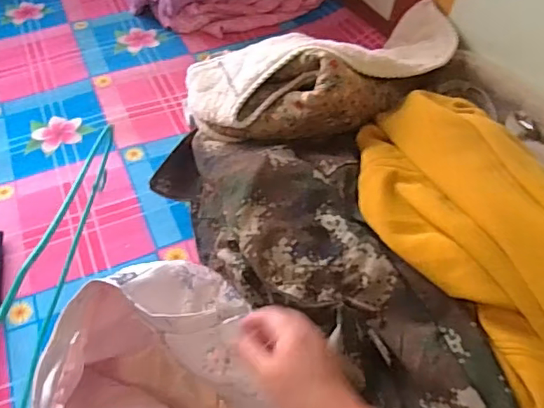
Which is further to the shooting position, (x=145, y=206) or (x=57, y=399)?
(x=145, y=206)

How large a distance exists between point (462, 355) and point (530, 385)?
0.069m

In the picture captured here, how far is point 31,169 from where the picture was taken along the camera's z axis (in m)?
0.936

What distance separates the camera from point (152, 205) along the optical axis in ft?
2.884

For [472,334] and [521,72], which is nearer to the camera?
[472,334]

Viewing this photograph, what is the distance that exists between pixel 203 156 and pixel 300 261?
8.75 inches

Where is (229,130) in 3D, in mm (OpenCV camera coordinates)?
(-66, -111, 805)

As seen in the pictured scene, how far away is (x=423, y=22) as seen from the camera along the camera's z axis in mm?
1032

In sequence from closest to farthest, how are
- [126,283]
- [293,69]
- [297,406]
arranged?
[297,406] < [126,283] < [293,69]

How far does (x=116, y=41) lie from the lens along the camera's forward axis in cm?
120.0

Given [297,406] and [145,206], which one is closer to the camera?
[297,406]

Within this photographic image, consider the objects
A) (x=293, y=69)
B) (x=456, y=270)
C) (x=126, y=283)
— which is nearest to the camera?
(x=126, y=283)

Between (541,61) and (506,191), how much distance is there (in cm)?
29.6

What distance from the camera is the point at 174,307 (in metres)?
0.614

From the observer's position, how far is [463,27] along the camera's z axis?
970mm

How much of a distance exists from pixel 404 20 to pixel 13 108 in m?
0.812

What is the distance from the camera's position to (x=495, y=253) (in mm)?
635

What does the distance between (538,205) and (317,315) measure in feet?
0.922

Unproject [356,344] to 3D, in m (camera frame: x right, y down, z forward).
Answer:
(0.091, 0.156, 0.648)

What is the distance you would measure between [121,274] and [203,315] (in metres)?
0.098

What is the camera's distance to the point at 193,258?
81.3 centimetres

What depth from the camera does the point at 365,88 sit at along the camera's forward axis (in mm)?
812

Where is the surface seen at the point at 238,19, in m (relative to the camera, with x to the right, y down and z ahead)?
(-0.081, -0.438, 1.236)
